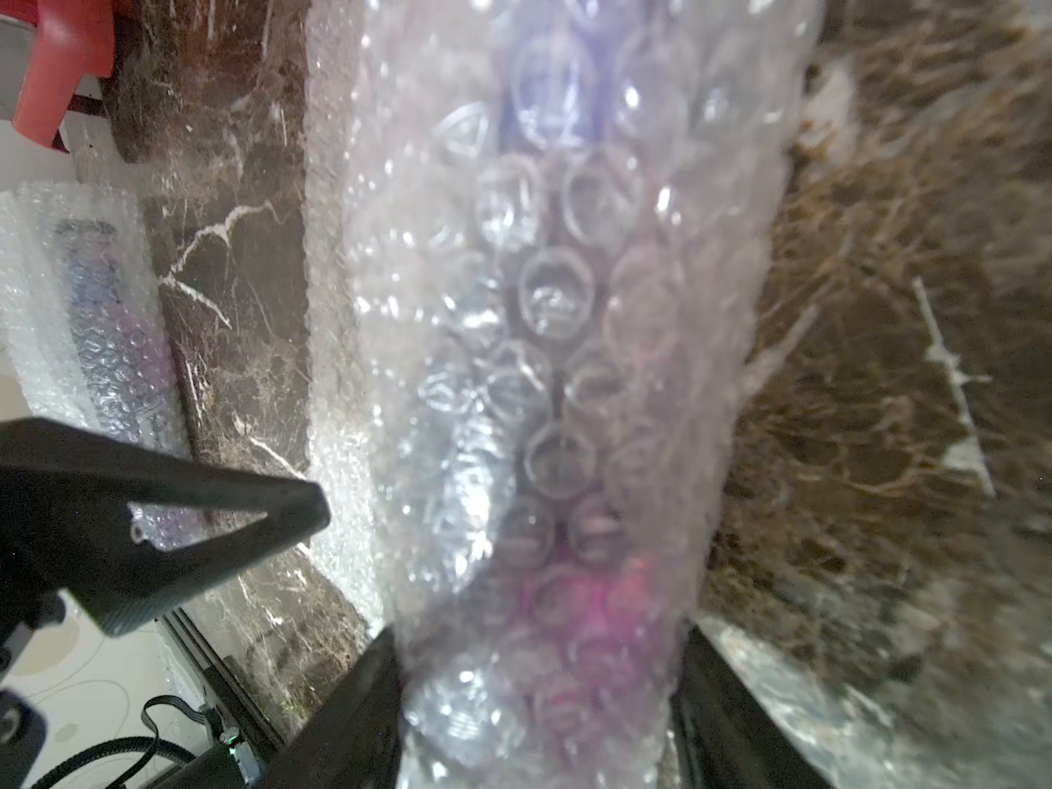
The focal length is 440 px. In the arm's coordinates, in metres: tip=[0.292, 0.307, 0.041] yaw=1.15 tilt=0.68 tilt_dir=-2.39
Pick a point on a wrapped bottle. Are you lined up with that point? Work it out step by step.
Wrapped bottle: pixel (109, 343)
Spot straight below the gripper: (541, 644)
Offset right in the picture ~ -0.322 m
Offset up in the picture ~ 0.037 m
Picture right, in the arm's axes = (cos(yaw), sin(yaw)) = (cos(1.15), sin(1.15)) = (0.408, 0.913)
Picture up, in the arm's axes = (-sin(yaw), cos(yaw)) = (-0.913, 0.408)
Move = offset right * picture right + offset up * picture up = -0.322 * (0.408, 0.913) + 0.037 * (-0.913, 0.408) = (-0.165, -0.279) m
Target = tip + move = (0.292, 0.307) + (-0.165, -0.279) = (0.127, 0.028) m
Distance to move = sqrt((-0.165)**2 + (-0.279)**2) = 0.324 m
Lined up (within 0.02 m)? 0.324 >= 0.02, so no
